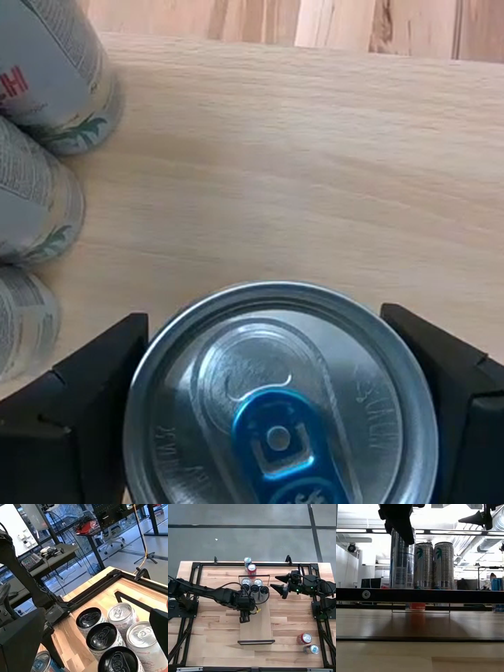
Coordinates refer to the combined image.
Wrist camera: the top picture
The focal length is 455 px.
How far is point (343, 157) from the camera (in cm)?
22.3
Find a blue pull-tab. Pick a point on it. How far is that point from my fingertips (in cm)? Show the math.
Where the fingertips would meet: at (242, 335), depth ≈ 11.0 cm
Blue pull-tab: at (279, 399), depth ≈ 6.8 cm
Ahead = object depth − fingertip depth = 6.8 − 11.0 = -4.2 cm
Right of the fingertips ≈ 0.2 cm
Down from the fingertips ≈ 0.3 cm
Straight-line distance = √(ahead² + right² + down²) = √((-4.2)² + 0.2² + 0.3²) = 4.2 cm
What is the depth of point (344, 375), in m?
0.07
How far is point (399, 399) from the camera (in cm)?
7.3
